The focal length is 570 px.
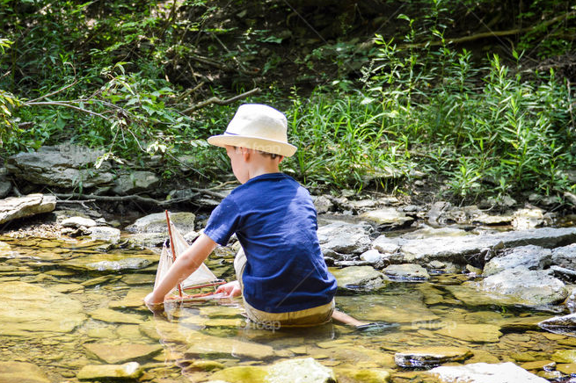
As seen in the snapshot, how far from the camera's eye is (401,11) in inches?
391

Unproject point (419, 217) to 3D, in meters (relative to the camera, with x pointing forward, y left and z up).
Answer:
(5.59, -1.24, -0.24)

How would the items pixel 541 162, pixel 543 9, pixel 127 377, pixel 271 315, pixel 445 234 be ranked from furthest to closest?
pixel 543 9 → pixel 541 162 → pixel 445 234 → pixel 271 315 → pixel 127 377

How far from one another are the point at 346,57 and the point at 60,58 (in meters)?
4.43

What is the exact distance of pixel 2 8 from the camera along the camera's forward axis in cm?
668

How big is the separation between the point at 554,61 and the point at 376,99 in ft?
8.59

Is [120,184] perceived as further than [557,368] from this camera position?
Yes

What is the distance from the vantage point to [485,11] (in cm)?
965

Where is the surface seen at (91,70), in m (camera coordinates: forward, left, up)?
(6.71, 2.37, 1.46)

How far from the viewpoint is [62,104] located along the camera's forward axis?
4978 mm

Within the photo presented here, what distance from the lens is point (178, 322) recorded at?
289 cm

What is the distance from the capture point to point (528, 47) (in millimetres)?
8666

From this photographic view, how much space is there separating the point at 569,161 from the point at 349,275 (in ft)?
11.5

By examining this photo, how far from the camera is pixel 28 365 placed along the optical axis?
7.23ft

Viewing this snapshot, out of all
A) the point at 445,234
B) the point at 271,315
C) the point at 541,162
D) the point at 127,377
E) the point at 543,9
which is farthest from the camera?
the point at 543,9

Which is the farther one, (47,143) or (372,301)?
(47,143)

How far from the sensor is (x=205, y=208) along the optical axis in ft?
18.4

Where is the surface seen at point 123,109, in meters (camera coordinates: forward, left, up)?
(5.00, 1.47, 0.73)

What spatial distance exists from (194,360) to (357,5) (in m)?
9.06

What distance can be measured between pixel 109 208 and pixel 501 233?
11.6 ft

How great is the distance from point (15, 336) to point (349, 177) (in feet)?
13.6

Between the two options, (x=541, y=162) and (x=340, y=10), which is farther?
(x=340, y=10)

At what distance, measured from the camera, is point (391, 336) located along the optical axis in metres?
2.76
